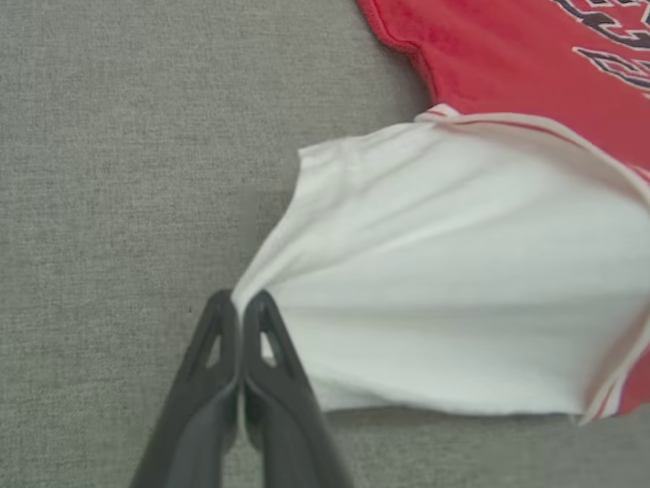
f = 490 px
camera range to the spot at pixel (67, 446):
0.137m
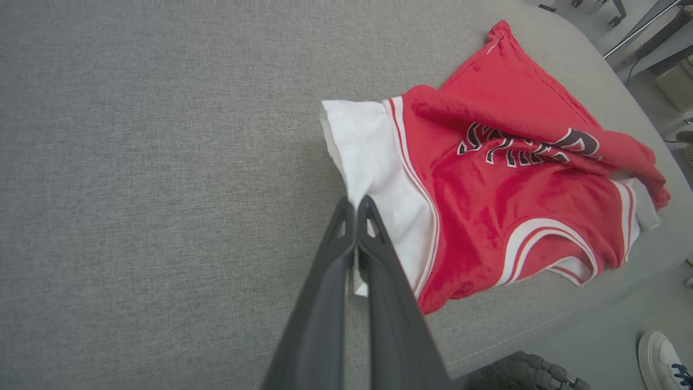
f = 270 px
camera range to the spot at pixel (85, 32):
0.186m
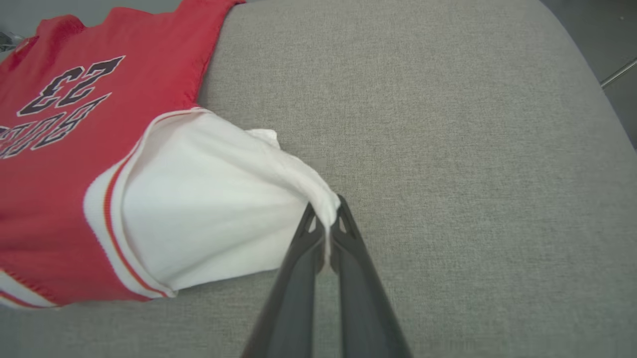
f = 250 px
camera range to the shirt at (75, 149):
0.158m
